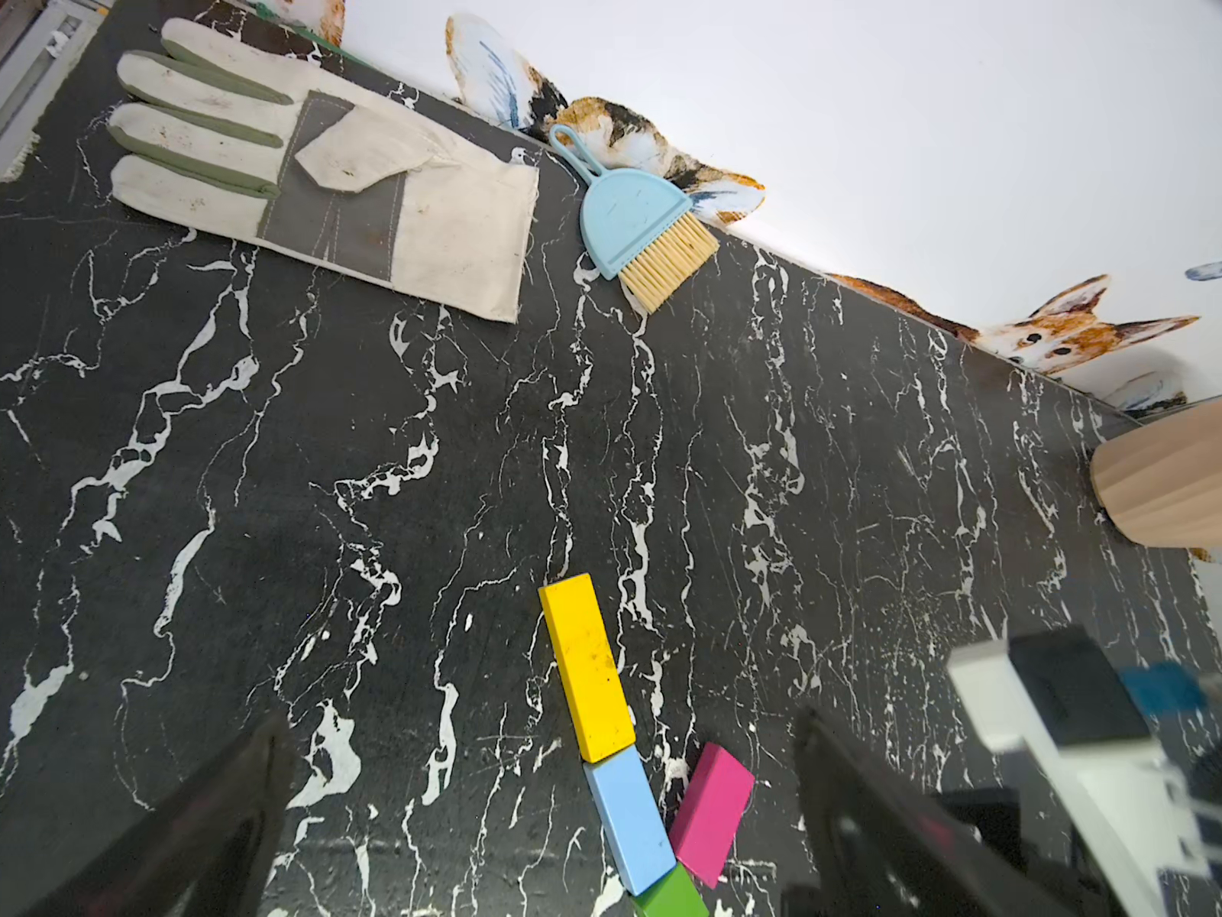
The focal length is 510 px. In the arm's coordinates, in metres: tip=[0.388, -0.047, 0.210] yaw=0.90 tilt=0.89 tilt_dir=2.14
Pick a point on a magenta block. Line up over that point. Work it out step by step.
Magenta block: pixel (703, 829)
Going straight down, the gripper lands at: (408, 682)
Error right in the picture ~ 0.164 m
Error up in the picture ~ -0.074 m
Picture right, in the arm's axes = (cos(yaw), sin(yaw)) = (cos(0.90), sin(0.90)) = (0.622, 0.783)
Picture up, in the arm's axes = (-sin(yaw), cos(yaw)) = (-0.783, 0.622)
Move = error right * picture right + error up * picture up = 0.164 * (0.622, 0.783) + (-0.074) * (-0.783, 0.622) = (0.160, 0.082) m
Goal = tip + move = (0.388, -0.047) + (0.160, 0.082) = (0.548, 0.035) m
Length of the move = sqrt(0.160**2 + 0.082**2) = 0.180 m
Already lined up (within 0.02 m)? 0.180 >= 0.02, so no
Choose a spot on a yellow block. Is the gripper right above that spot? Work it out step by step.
Yellow block: pixel (571, 609)
Going straight down, the gripper lands at: (408, 682)
Error right in the picture ~ 0.086 m
Error up in the picture ~ 0.035 m
Picture right, in the arm's axes = (cos(yaw), sin(yaw)) = (cos(0.90), sin(0.90)) = (0.622, 0.783)
Picture up, in the arm's axes = (-sin(yaw), cos(yaw)) = (-0.783, 0.622)
Move = error right * picture right + error up * picture up = 0.086 * (0.622, 0.783) + 0.035 * (-0.783, 0.622) = (0.026, 0.089) m
Goal = tip + move = (0.388, -0.047) + (0.026, 0.089) = (0.414, 0.042) m
Length of the move = sqrt(0.026**2 + 0.089**2) = 0.093 m
Lined up (within 0.02 m)? 0.093 >= 0.02, so no
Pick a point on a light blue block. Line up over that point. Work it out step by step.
Light blue block: pixel (642, 851)
Going straight down, the gripper lands at: (408, 682)
Error right in the picture ~ 0.125 m
Error up in the picture ~ -0.079 m
Picture right, in the arm's axes = (cos(yaw), sin(yaw)) = (cos(0.90), sin(0.90)) = (0.622, 0.783)
Picture up, in the arm's axes = (-sin(yaw), cos(yaw)) = (-0.783, 0.622)
Move = error right * picture right + error up * picture up = 0.125 * (0.622, 0.783) + (-0.079) * (-0.783, 0.622) = (0.140, 0.049) m
Goal = tip + move = (0.388, -0.047) + (0.140, 0.049) = (0.528, 0.002) m
Length of the move = sqrt(0.140**2 + 0.049**2) = 0.148 m
Already lined up (within 0.02 m)? 0.148 >= 0.02, so no
